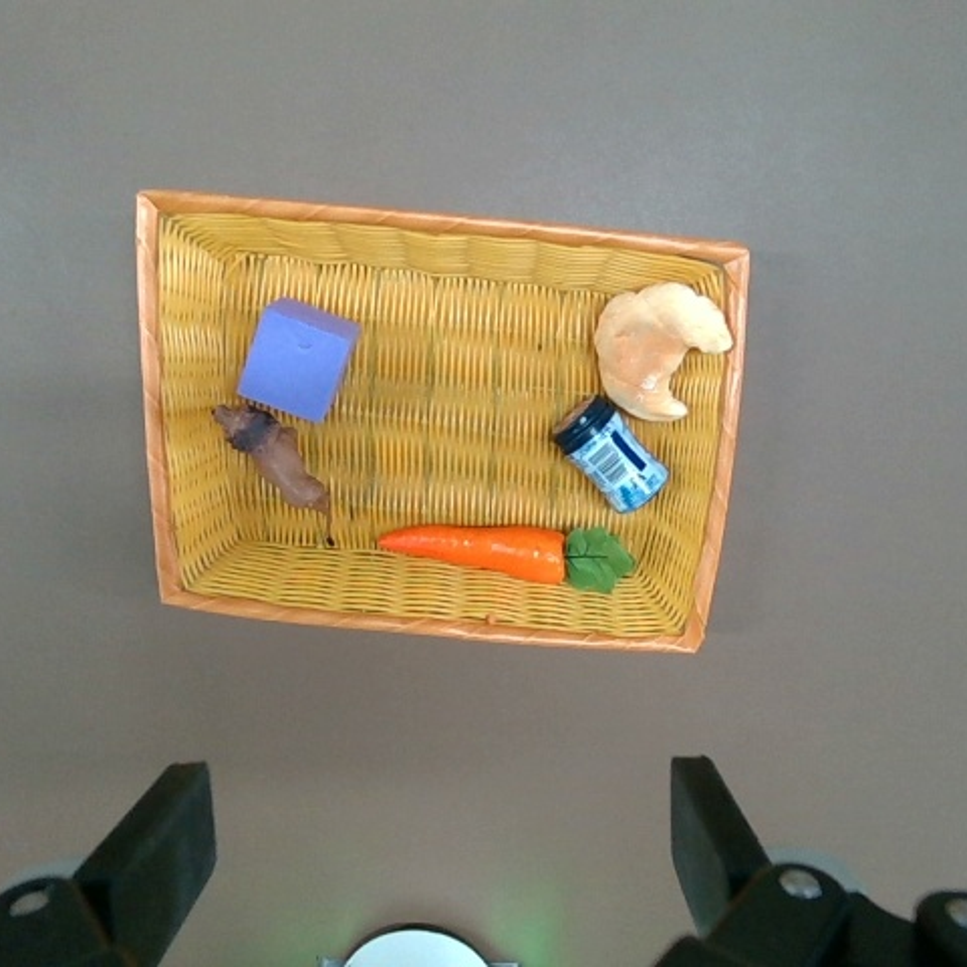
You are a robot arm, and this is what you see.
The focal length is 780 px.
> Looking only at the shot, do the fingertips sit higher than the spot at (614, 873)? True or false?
True.
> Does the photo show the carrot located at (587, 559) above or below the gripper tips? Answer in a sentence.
In the photo, the carrot located at (587, 559) is above the gripper tips.
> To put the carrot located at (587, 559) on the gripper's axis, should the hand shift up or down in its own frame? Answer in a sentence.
For pointing at the carrot located at (587, 559), the required vertical shift in the gripper's frame is down.
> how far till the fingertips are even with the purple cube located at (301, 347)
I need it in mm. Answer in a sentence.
Looking down the gripper's axis, the fingertips are behind the purple cube located at (301, 347) by 361 mm.
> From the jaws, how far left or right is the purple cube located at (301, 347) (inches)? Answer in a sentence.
Compared with the fingertips, the purple cube located at (301, 347) sits off to the side by 4.4 in to the left.
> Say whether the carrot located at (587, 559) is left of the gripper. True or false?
false
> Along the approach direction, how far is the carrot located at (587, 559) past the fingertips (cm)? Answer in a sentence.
Only counting the approach direction, the carrot located at (587, 559) is forward of the fingertip plane by 40.5 cm.
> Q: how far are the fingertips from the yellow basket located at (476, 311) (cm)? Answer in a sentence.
Right now, the yellow basket located at (476, 311) is 43.9 cm from the gripper tips.
